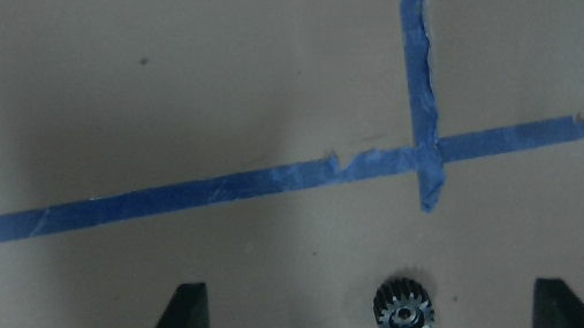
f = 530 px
Prompt: does the gripper need to shift right to line up with the small black toothed bearing gear at <403, 309>
True or false?
Response: True

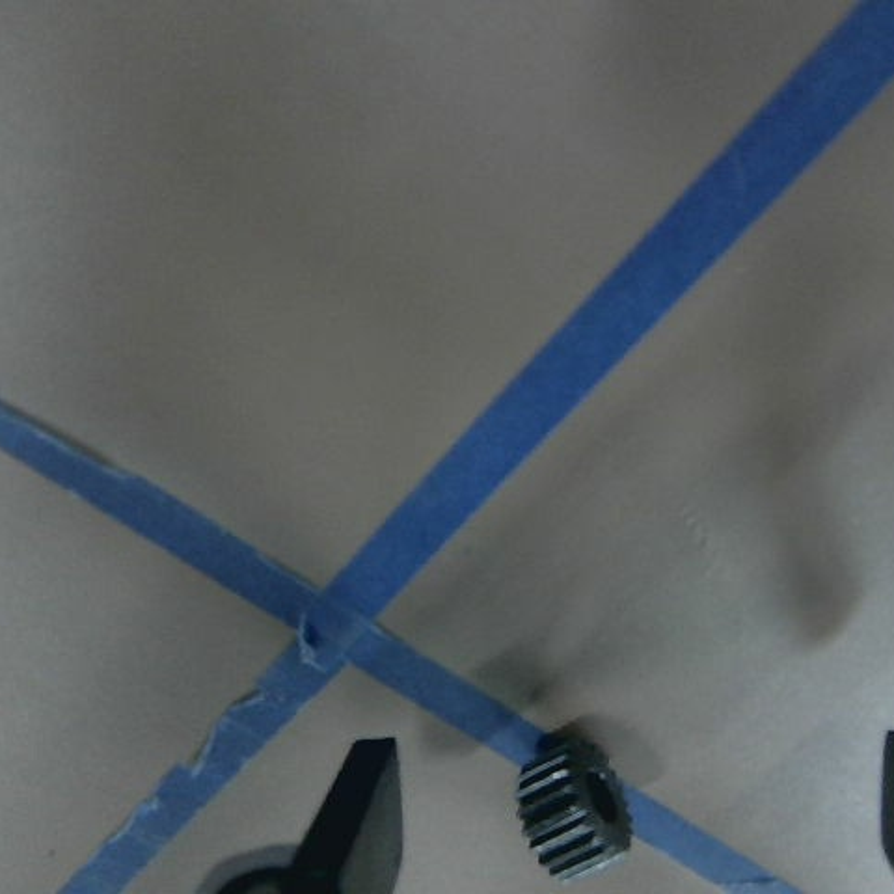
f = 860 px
Prompt: does the gripper need to shift right to line up with the small black toothed bearing gear at <574, 814>
True or false?
Response: False

